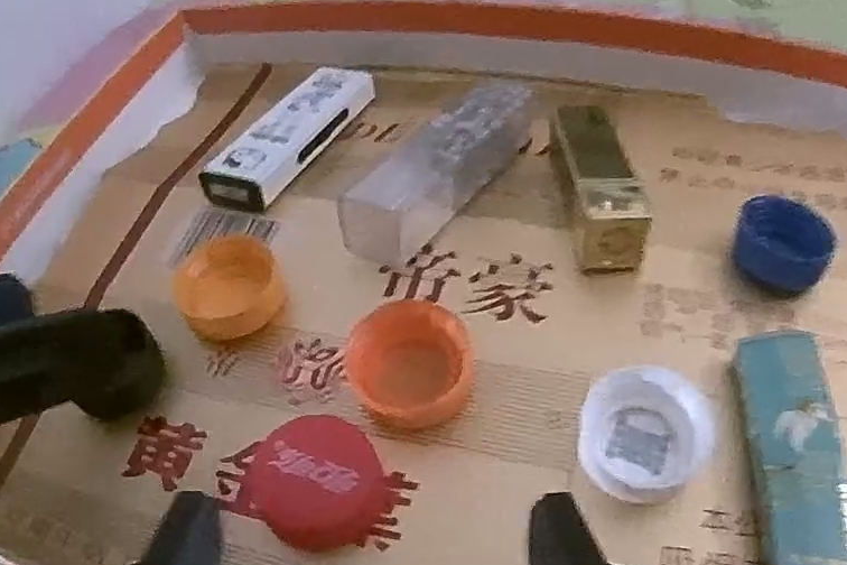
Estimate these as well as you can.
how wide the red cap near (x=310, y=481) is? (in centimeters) about 3.3cm
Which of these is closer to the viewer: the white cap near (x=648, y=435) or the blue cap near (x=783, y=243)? the white cap
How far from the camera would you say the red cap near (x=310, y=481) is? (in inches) about 5.8in
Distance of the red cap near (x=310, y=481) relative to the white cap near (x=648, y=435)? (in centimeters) about 7.6cm
